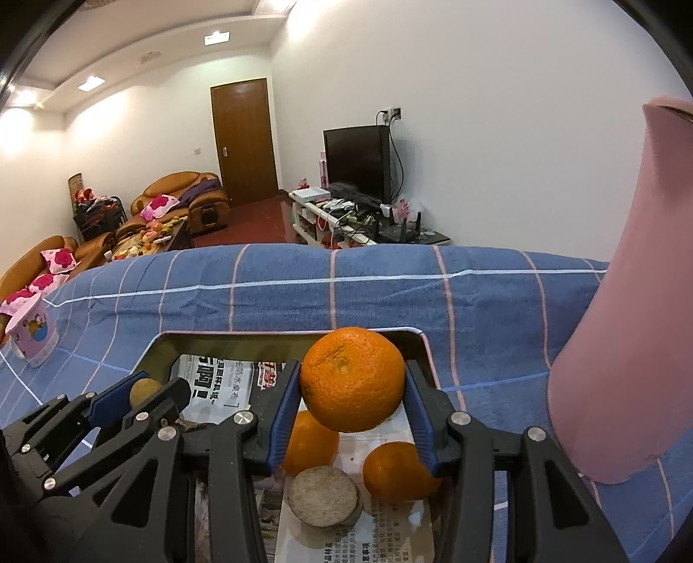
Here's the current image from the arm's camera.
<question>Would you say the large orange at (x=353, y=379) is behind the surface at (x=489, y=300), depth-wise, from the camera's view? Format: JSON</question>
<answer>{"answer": false}</answer>
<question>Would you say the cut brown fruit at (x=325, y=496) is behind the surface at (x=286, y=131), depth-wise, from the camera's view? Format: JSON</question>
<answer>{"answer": false}</answer>
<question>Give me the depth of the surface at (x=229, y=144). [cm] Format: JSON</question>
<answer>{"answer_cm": 330.2}</answer>
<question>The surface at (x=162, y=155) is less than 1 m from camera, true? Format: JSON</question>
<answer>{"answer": false}</answer>
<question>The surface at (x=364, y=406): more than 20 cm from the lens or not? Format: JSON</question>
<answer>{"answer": false}</answer>
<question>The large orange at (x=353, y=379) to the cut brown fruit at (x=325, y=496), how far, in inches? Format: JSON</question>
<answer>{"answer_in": 2.4}</answer>
